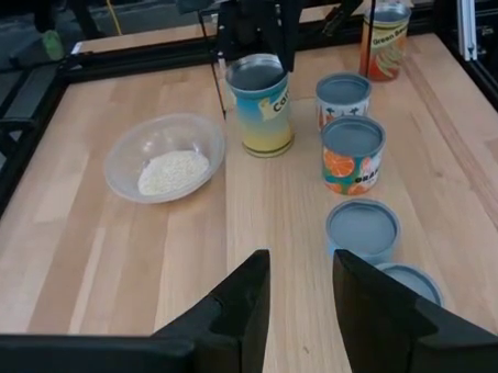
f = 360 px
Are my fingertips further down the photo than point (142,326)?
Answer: No.
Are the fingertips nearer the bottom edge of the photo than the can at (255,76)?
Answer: Yes.
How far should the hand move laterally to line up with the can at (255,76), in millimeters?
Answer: Left: 24 millimeters.
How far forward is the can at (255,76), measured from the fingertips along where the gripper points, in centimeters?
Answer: 31.0 centimeters.
